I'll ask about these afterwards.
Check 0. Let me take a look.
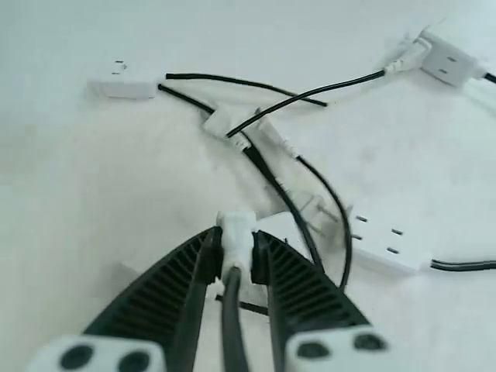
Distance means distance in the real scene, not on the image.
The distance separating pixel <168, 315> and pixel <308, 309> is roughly 35 millimeters.
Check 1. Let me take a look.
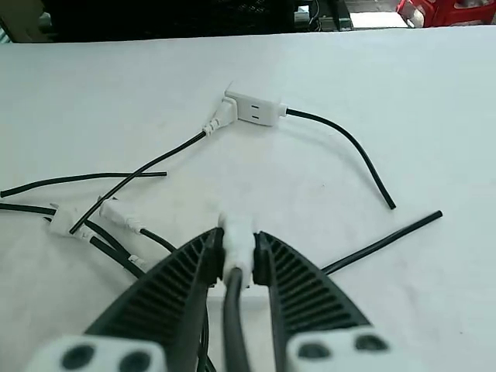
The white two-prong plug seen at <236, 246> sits 126 millimeters from the camera.
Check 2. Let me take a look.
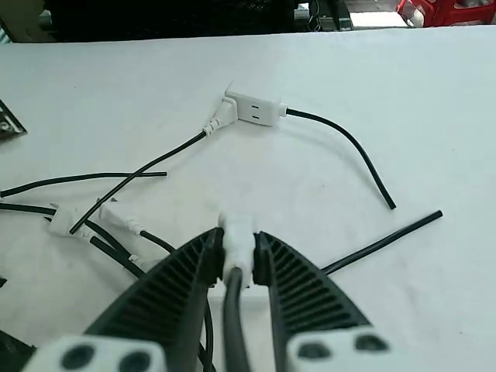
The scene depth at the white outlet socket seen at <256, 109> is 292 millimeters.
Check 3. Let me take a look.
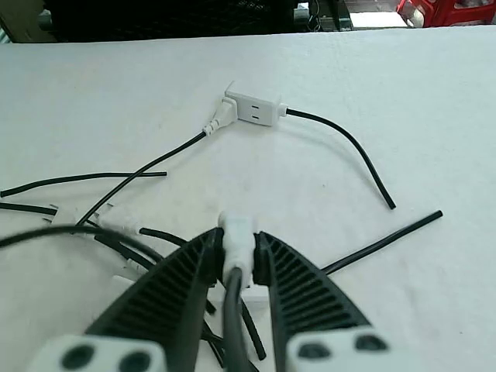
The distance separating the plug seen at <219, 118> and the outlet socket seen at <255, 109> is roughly 32 millimeters.
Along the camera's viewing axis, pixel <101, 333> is 80 millimeters out.
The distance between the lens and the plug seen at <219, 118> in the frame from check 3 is 287 millimeters.
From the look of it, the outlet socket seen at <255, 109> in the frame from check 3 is 292 millimeters from the camera.
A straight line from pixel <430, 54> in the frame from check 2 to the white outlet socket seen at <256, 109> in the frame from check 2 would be 208 millimeters long.
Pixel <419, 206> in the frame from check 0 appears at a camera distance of 229 millimeters.
